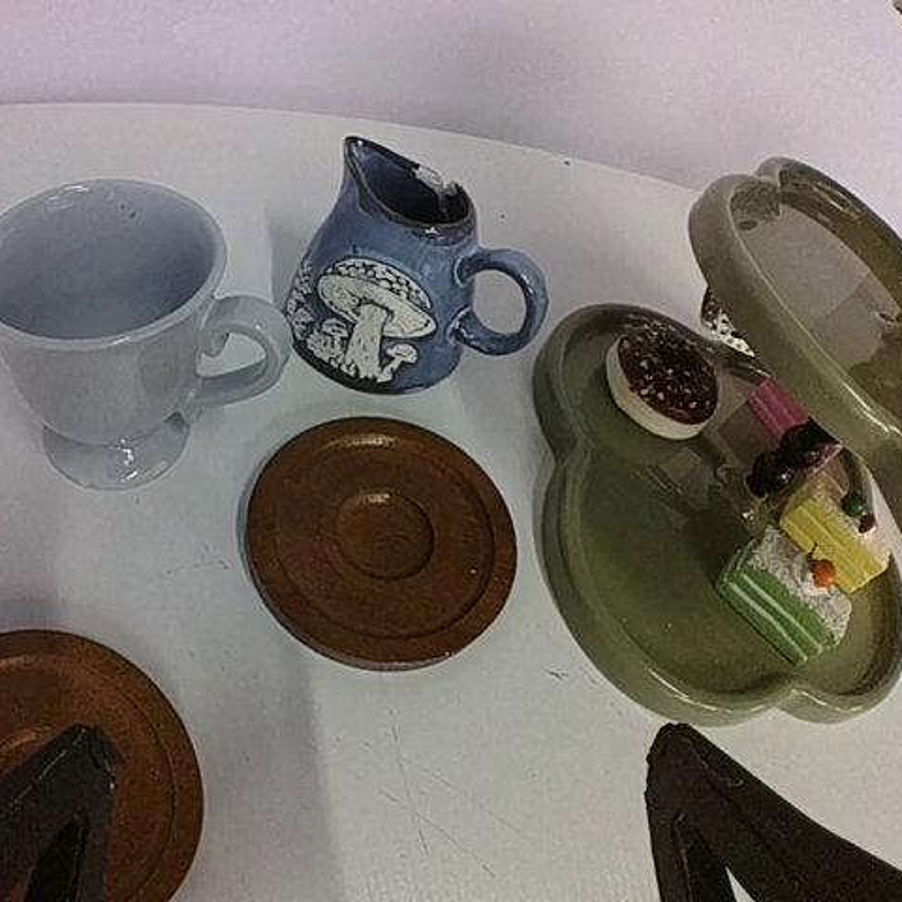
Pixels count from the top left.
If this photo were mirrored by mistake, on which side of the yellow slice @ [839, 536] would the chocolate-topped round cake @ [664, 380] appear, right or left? Right
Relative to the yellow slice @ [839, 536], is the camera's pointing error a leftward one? Yes
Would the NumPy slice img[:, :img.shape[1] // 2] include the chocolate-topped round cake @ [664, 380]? No
